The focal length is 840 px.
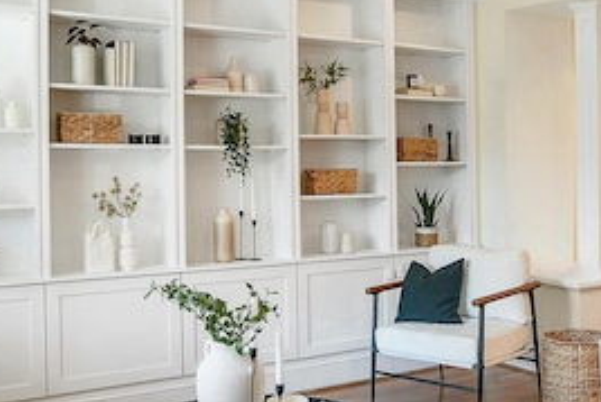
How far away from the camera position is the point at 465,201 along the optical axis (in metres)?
5.78

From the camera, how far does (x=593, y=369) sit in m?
4.26

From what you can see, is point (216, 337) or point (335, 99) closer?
point (216, 337)

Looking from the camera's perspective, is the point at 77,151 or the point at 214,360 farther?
the point at 77,151

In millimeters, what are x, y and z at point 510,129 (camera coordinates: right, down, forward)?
(1436, -491, 5617)

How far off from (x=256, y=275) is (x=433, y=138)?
1701mm

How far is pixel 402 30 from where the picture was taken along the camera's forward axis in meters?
5.84

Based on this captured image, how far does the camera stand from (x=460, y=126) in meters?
5.80

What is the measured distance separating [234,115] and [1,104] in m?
1.26

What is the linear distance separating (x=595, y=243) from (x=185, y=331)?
2.66 m

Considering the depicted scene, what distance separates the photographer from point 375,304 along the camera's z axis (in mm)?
4736

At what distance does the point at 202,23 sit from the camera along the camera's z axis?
5.05 meters

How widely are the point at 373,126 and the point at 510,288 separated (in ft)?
4.95

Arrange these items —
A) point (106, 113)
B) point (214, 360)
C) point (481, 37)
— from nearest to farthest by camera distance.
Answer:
point (214, 360) → point (106, 113) → point (481, 37)

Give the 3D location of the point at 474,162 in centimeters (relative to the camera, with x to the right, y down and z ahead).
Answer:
(121, -27, 574)

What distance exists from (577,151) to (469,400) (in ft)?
6.21

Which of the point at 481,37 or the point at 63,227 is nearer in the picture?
the point at 63,227

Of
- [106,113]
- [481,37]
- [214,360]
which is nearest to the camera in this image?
[214,360]

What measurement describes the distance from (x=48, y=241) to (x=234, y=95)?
131 cm

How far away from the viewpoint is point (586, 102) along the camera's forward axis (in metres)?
5.30

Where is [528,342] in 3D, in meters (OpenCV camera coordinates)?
(1.32, 0.82, 4.72)

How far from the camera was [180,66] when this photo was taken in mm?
4765

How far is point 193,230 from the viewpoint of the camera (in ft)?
16.8
